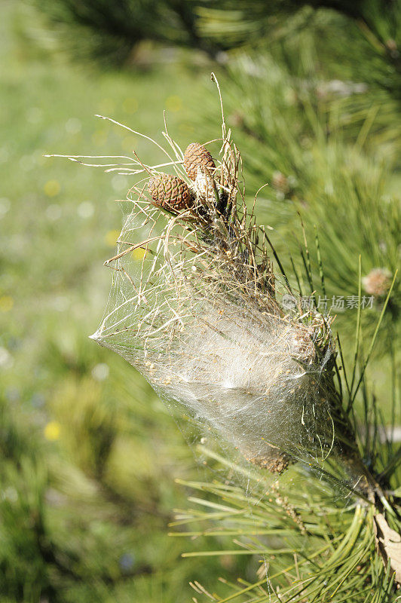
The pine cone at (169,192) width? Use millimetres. Looks like 18 millimetres.
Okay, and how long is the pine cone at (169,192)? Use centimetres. Roughly 2.5 centimetres.
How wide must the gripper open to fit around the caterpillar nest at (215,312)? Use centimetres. 9.6 centimetres, roughly.
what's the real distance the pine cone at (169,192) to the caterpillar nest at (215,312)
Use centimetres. 7.1 centimetres or so.
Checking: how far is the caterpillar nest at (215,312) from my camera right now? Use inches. The caterpillar nest at (215,312) sits about 17.3 inches away.
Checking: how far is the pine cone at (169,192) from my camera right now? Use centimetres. 41.6 centimetres, roughly.
